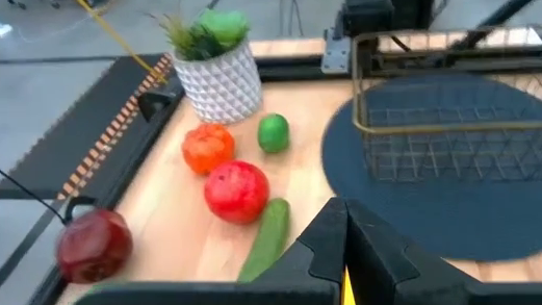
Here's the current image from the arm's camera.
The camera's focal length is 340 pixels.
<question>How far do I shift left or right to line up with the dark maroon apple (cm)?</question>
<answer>25.3 cm to the left</answer>
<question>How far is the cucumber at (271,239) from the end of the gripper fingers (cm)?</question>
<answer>29.2 cm</answer>
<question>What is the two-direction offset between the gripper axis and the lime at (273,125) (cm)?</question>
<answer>7.0 cm to the left, 7.1 cm down</answer>
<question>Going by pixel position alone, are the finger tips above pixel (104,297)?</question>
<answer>yes</answer>
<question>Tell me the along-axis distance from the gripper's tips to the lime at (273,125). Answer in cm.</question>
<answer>40.3 cm</answer>
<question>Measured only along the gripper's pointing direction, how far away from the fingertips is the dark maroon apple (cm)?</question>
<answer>22.1 cm</answer>
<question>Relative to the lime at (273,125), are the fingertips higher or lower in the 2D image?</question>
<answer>lower</answer>
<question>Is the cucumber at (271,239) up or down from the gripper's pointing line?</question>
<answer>down</answer>
